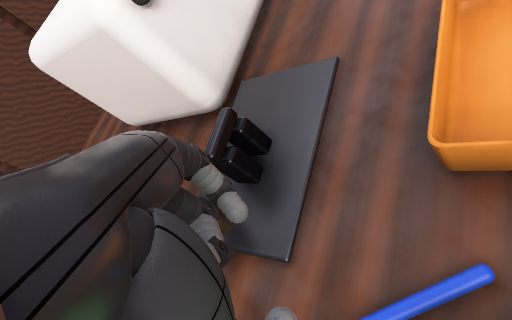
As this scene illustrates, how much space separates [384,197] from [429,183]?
3.0 cm

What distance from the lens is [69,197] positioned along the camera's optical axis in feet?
0.21

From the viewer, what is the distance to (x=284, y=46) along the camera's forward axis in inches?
15.52

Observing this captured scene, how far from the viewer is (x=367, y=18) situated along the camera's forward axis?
32.9cm

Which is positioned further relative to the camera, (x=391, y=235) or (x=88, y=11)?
(x=88, y=11)

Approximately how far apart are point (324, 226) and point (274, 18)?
0.30 metres

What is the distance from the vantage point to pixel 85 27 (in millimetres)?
317

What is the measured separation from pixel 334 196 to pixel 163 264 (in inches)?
7.90

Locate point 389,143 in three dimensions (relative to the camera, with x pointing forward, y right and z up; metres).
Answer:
(0.249, 0.100, 0.012)

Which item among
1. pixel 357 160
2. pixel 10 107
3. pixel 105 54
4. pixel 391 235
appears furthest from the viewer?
pixel 10 107

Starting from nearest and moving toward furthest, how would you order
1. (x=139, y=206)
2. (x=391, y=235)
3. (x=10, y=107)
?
(x=139, y=206)
(x=391, y=235)
(x=10, y=107)

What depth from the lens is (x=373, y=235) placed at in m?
0.22

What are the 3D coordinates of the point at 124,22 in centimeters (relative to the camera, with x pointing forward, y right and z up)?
(30.7, -12.1, 12.6)

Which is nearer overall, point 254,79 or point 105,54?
point 105,54

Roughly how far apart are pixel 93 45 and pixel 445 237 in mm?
349

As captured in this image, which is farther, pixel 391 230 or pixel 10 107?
pixel 10 107

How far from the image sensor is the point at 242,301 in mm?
263

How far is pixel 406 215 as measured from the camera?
217 millimetres

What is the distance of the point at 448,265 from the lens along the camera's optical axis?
190 millimetres

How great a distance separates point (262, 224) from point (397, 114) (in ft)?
0.45

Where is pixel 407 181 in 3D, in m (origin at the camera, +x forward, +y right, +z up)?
(0.227, 0.103, -0.015)

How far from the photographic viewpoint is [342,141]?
0.28m

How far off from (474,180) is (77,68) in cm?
40.9
